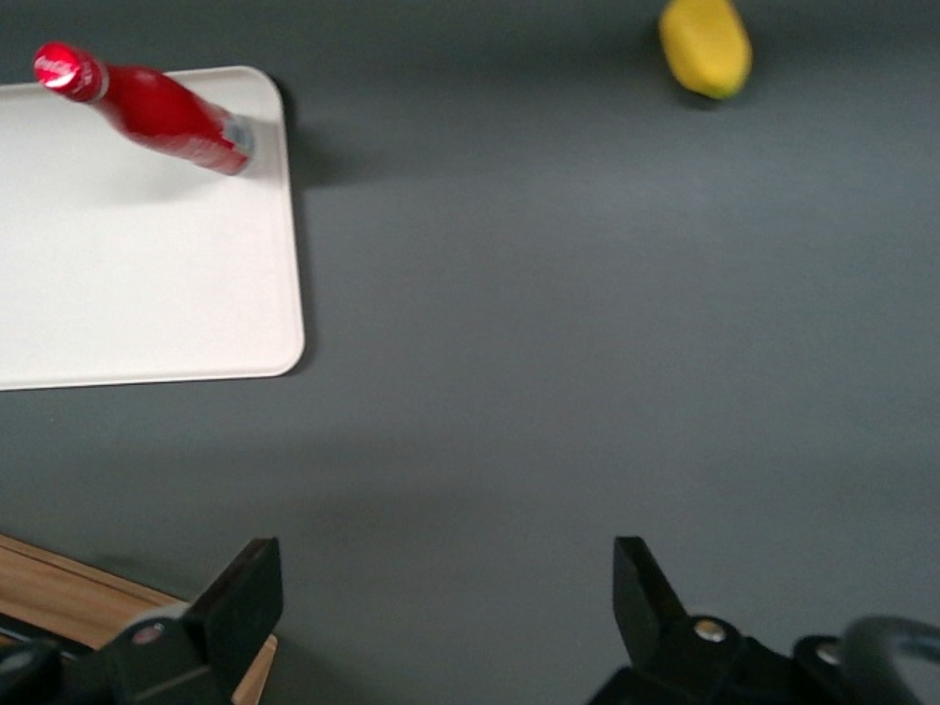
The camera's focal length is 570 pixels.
(1) To describe the bottle at (141, 102) compared to the red cap at (66, 69) in real life, which word is inaccurate, bigger or smaller?
Solution: Smaller.
(2) Which border of the image, left or right, is farther from the red cap at (66, 69)?
Solution: Right.
